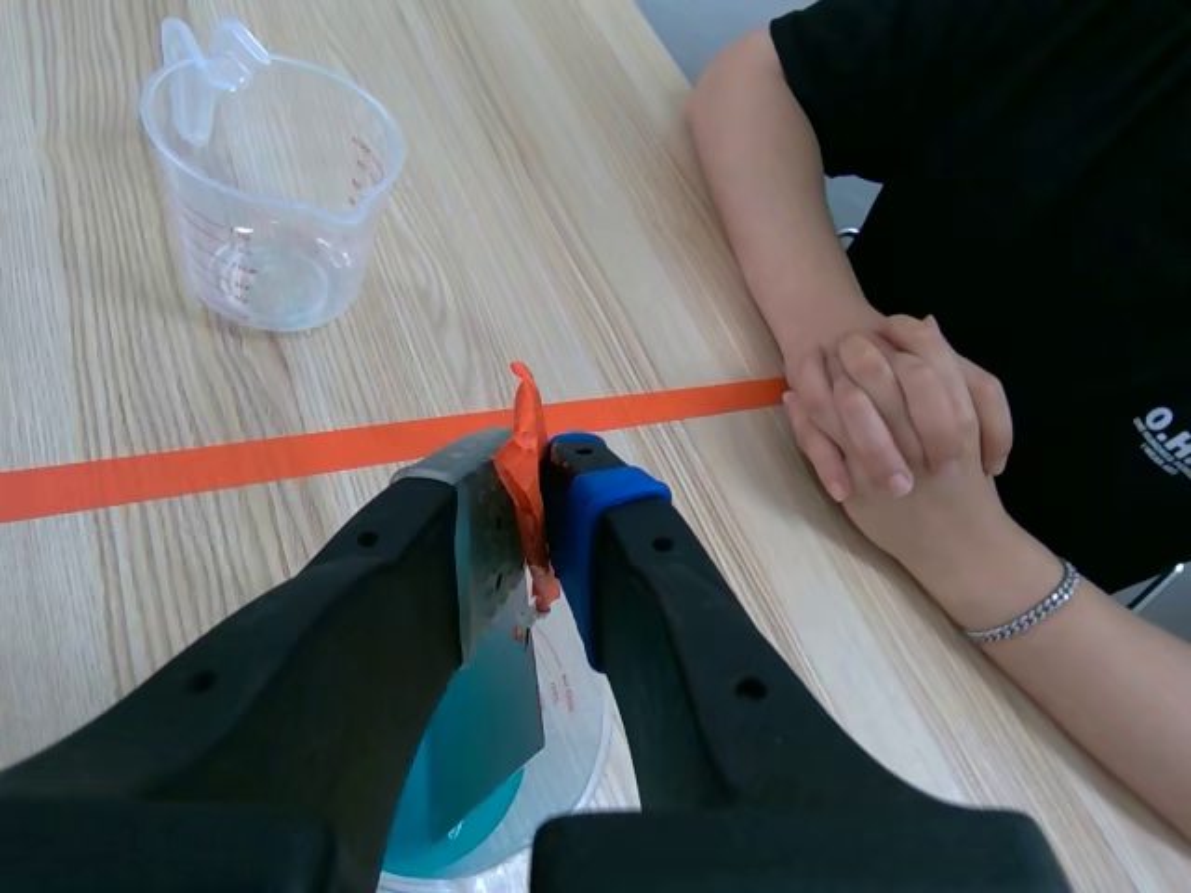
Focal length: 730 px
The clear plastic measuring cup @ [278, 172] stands 0.087 meters high.
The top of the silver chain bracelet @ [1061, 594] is 0.058 meters above the tabletop.
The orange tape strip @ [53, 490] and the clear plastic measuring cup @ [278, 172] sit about 0.170 meters from each other.
